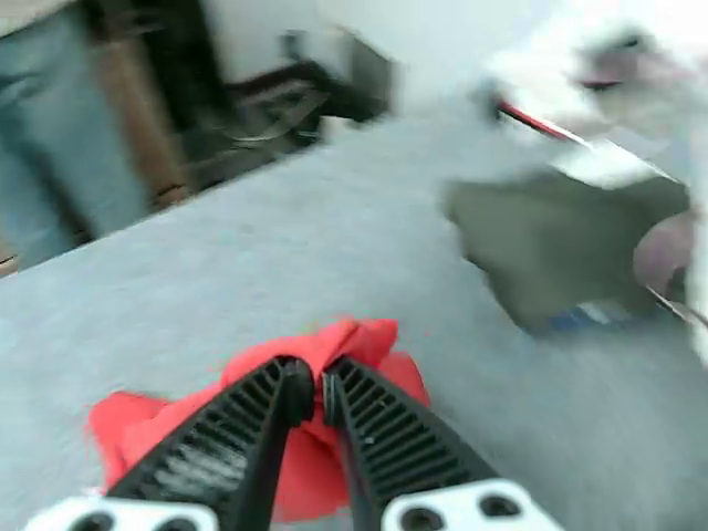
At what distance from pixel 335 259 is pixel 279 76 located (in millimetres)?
1651

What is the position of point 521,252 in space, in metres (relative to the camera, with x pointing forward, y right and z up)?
(0.450, 0.159, 0.006)

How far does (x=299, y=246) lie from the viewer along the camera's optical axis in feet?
1.65

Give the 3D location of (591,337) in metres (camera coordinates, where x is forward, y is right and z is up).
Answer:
(0.412, 0.202, -0.064)

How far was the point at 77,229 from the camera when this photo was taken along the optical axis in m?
1.18

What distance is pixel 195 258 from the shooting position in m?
0.51

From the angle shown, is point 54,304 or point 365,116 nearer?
point 54,304

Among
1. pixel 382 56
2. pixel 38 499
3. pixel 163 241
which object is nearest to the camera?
pixel 38 499

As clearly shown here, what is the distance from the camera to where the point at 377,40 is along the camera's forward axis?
4.722ft

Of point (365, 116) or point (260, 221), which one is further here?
point (365, 116)

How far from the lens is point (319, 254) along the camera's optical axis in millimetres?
494

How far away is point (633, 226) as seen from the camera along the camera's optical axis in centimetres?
45.6

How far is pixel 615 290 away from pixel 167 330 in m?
0.39

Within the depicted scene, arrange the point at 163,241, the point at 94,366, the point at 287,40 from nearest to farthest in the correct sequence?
the point at 94,366, the point at 163,241, the point at 287,40

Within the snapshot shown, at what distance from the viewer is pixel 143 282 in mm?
499

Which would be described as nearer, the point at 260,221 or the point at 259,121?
the point at 260,221

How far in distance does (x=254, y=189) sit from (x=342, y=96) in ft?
4.34

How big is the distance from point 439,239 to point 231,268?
205mm

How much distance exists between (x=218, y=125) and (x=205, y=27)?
331 mm

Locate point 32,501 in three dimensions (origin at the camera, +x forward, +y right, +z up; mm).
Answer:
(385, -237, -185)

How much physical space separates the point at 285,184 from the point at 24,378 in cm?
30.9

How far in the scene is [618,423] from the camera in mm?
370

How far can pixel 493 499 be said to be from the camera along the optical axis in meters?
0.08
